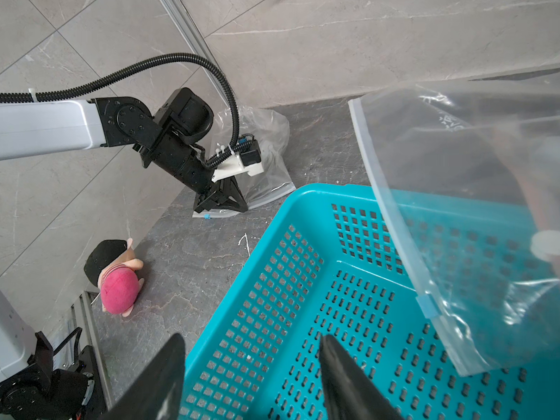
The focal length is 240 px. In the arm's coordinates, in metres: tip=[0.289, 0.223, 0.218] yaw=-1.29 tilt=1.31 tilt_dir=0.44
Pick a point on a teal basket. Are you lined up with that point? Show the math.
Teal basket: pixel (322, 279)
Where the gripper would land, going straight down: (365, 419)
Error right in the picture ≈ -0.012 m
Error up in the picture ≈ 0.132 m
Picture right, in the arm's axes = (cos(yaw), sin(yaw)) = (cos(-1.29), sin(-1.29)) = (0.277, -0.961)
Picture up, in the arm's axes = (-sin(yaw), cos(yaw)) = (0.961, 0.277)
Move = error right · picture right + error up · picture up = -0.012 · (0.277, -0.961) + 0.132 · (0.961, 0.277) = (0.124, 0.048) m
Target = tip + move = (0.289, 0.223) + (0.124, 0.048) = (0.413, 0.271) m
Length of the move = √(0.124² + 0.048²) = 0.133 m
Lined up (within 0.02 m)? 0.133 ≥ 0.02, so no
